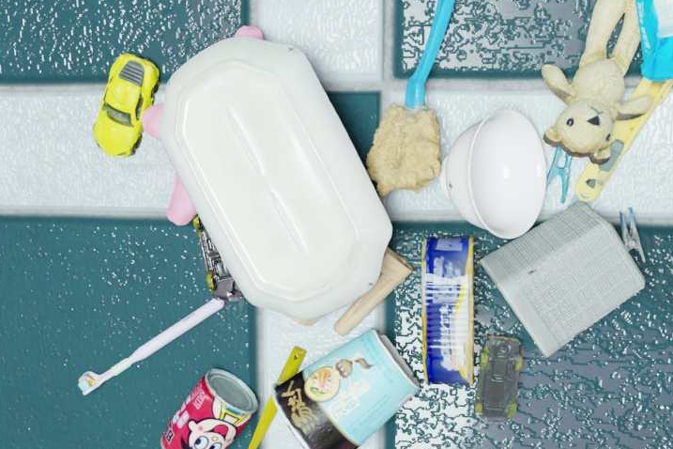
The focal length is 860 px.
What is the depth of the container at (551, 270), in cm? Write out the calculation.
Edge pixels: (512, 309), (619, 236)
Actual size ≈ 12.1 cm
Size in pixels = √((619 - 512)² + (309 - 236)²) = 130 px
Depth = focal length · actual size / size in pixels = 860 · 12.1 / 130 = 80.0 cm
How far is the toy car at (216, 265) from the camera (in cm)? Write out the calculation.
Edge pixels: (192, 220), (237, 301)
Actual size ≈ 9.4 cm
Size in pixels = √((237 - 192)² + (301 - 220)²) = 93 px
Depth = focal length · actual size / size in pixels = 860 · 9.4 / 93 = 86.9 cm
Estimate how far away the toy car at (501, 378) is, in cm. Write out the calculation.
Edge pixels: (503, 336), (494, 422)
Actual size ≈ 8.8 cm
Size in pixels = √((503 - 494)² + (422 - 336)²) = 86 px
Depth = focal length · actual size / size in pixels = 860 · 8.8 / 86 = 88.0 cm
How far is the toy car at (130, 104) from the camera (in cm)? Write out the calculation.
Edge pixels: (140, 57), (111, 156)
Actual size ≈ 10.3 cm
Size in pixels = √((140 - 111)² + (156 - 57)²) = 103 px
Depth = focal length · actual size / size in pixels = 860 · 10.3 / 103 = 86.0 cm
